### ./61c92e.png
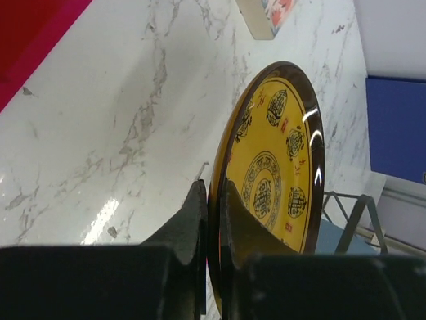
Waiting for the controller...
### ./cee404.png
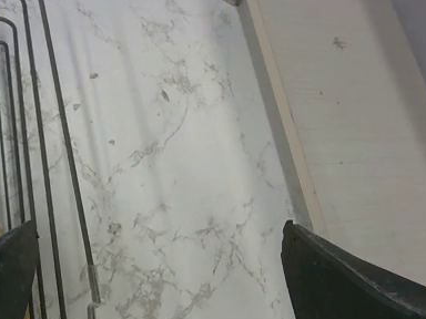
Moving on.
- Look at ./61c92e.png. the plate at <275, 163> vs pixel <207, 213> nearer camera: pixel <207, 213>
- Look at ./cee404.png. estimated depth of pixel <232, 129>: 46.1 cm
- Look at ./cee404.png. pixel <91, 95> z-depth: 40.7 cm
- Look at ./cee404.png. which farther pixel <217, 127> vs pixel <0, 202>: pixel <217, 127>
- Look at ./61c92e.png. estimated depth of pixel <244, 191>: 17.8 cm
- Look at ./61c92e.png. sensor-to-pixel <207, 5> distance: 24.6 cm
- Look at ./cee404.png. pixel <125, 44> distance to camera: 44.8 cm
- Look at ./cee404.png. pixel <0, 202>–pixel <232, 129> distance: 23.9 cm
